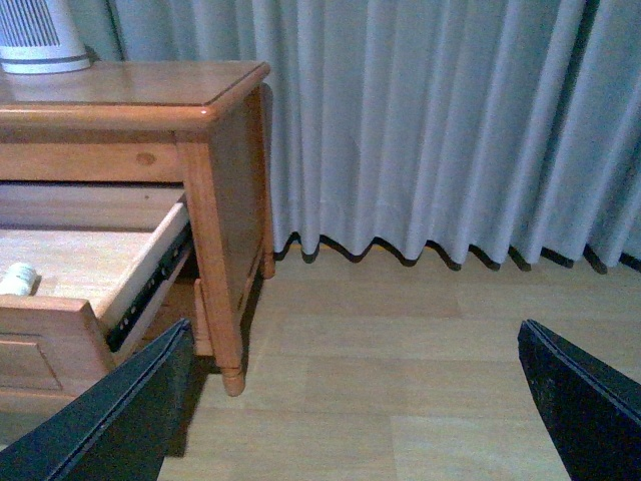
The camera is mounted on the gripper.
Estimate depth: the point at [123, 341].
A. 128 mm
B. 212 mm
C. 352 mm
C

Guess how far the point at [85, 402] is from the lens.
A. 71 mm
B. 152 mm
C. 33 mm
D. 324 mm
A

Which one is deeper in the image, the point at [401, 350] or the point at [20, 28]?
A. the point at [401, 350]
B. the point at [20, 28]
A

Distance from camera to the point at [439, 418]: does it exceed 1000 mm?
A. Yes
B. No
B

Tell me how far into the scene the point at [299, 209] sits, measured from the camera.
A. 1008 mm
B. 2065 mm
C. 8664 mm
D. 4230 mm
A

